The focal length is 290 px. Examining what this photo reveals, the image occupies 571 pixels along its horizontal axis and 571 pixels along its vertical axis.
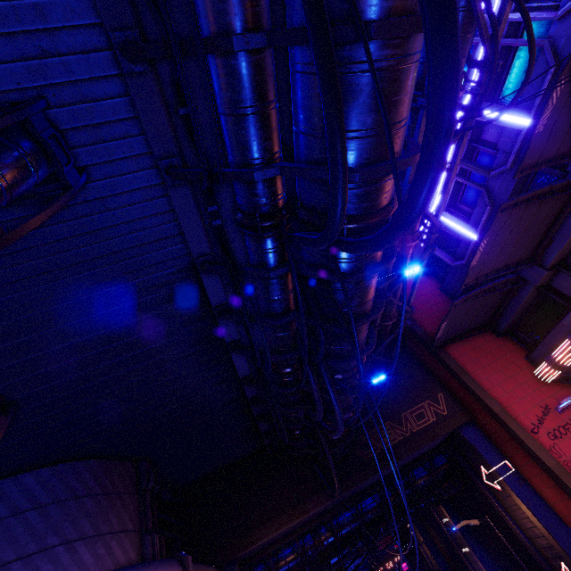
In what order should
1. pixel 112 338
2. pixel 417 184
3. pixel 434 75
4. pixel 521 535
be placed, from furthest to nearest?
pixel 521 535
pixel 112 338
pixel 417 184
pixel 434 75

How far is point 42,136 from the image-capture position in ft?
11.6

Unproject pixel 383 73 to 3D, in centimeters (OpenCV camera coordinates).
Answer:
(115, -249, 335)

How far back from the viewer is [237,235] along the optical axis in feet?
19.8

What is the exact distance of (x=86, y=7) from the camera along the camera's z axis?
11.6 feet

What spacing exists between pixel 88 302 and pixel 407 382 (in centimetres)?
1687

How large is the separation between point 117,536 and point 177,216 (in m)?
9.34

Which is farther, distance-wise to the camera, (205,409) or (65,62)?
(205,409)

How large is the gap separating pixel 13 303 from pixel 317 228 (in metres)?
5.82

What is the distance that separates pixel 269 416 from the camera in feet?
39.2

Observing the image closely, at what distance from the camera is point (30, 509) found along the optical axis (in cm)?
752

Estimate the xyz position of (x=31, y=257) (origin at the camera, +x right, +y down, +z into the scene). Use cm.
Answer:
(-444, -49, 499)

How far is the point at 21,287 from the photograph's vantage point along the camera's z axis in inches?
206

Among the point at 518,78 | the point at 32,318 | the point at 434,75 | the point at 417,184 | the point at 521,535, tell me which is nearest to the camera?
the point at 434,75

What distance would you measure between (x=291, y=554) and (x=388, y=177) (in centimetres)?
1881

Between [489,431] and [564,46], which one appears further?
[489,431]

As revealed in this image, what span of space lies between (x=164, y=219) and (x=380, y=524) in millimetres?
19467

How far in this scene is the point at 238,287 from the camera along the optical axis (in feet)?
17.6

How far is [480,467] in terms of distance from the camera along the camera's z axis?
15.0 m

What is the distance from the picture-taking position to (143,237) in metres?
5.57

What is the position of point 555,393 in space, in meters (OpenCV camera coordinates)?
(13.24, 5.27, 14.01)

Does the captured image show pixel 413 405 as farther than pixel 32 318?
Yes

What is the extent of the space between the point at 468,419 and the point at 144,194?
18002 mm
